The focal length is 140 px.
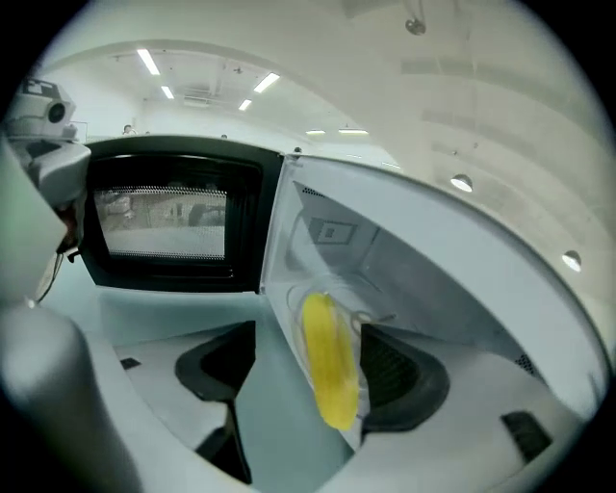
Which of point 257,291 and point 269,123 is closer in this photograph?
point 257,291

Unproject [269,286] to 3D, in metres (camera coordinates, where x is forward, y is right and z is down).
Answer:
(0.256, -0.069, 0.068)

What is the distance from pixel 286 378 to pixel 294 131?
6043 mm

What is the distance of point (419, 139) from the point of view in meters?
2.550

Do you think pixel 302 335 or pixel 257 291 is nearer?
pixel 302 335

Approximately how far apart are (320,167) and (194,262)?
0.241 metres

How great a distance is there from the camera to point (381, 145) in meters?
2.411

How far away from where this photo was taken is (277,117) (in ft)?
12.305

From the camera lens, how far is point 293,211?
0.198 metres

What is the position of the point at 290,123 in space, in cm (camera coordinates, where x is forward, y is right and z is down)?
(396.6, -56.1, -419.2)

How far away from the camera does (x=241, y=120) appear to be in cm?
359.1

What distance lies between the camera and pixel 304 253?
0.917ft

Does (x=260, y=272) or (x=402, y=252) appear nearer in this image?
(x=260, y=272)

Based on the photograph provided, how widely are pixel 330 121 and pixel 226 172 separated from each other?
5.166m

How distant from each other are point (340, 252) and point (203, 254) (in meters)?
0.281

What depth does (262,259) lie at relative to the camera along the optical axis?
0.769ft

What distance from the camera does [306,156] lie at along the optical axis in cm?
14.2

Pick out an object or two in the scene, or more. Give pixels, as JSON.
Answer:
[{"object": "corn", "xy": [331, 362]}]
